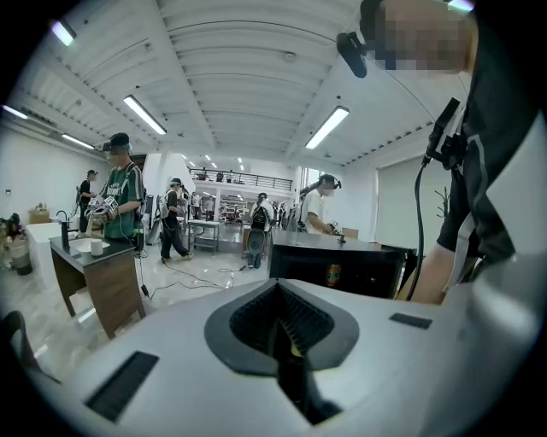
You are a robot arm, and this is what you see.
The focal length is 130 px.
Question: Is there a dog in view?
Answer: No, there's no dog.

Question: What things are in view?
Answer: In view are several people, tables, a white cup, cables on the floor, ceiling lights, a railing and part of a gripper.

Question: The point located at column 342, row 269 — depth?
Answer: 0.42 meters.

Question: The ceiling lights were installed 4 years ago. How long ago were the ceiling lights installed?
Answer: The ceiling lights were installed 4 years ago.

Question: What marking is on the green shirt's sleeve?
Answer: The green shirt has light stripes on its sleeve.

